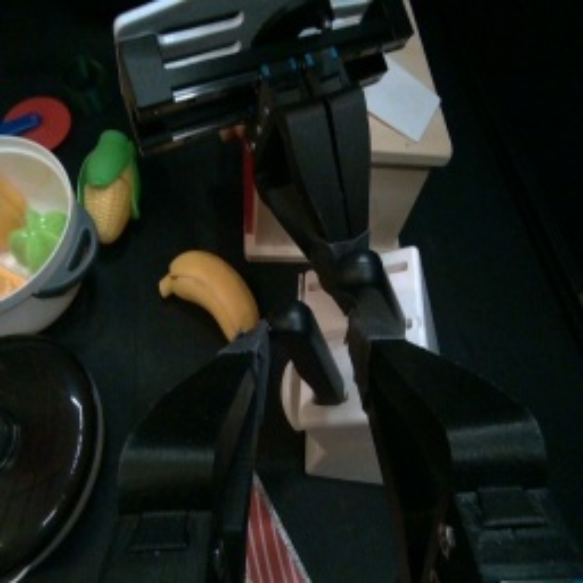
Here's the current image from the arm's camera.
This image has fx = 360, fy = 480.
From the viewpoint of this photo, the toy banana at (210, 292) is 27 cm away.
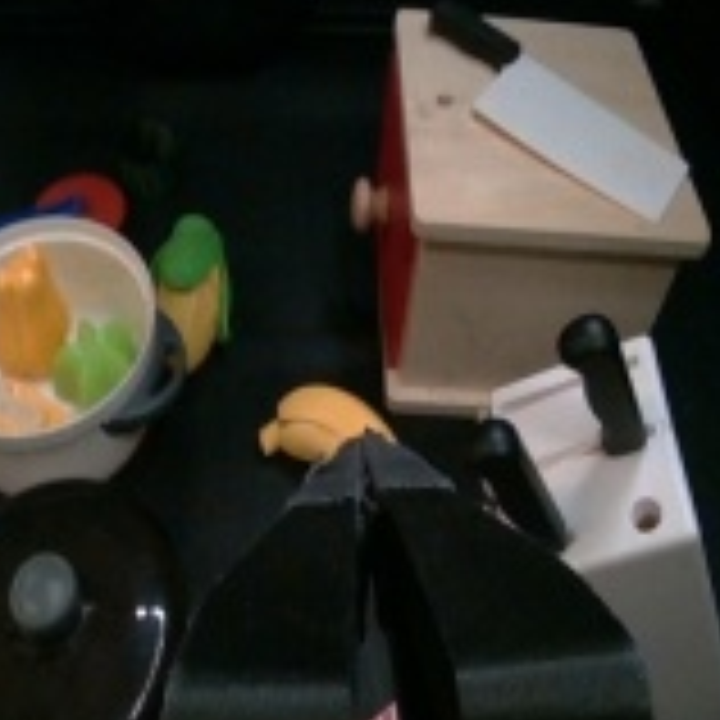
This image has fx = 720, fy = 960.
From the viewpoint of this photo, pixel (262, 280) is 46 cm away.
